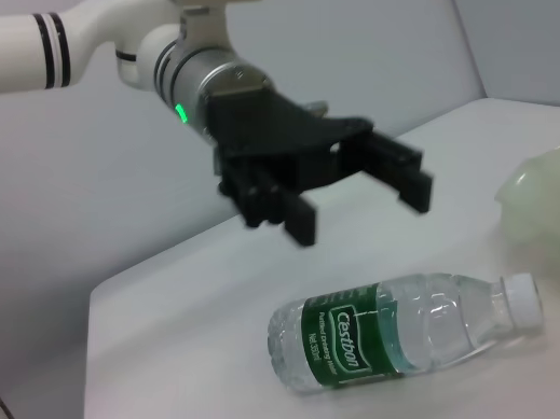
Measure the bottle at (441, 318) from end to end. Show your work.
True size ≈ 17.9 cm
Endpoints: (270, 353), (540, 299)
Size in pixels = √((540 − 270)² + (353 − 299)²) = 275 px
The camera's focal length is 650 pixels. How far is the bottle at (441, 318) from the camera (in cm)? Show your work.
Depth = focal length × true size / size in pixels = 650 × 17.9 / 275 = 42.3 cm
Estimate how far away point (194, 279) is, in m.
0.731
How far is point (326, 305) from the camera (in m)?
0.437
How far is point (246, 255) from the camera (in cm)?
73.8
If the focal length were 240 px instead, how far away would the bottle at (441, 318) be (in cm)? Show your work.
Depth = focal length × true size / size in pixels = 240 × 17.9 / 275 = 15.6 cm
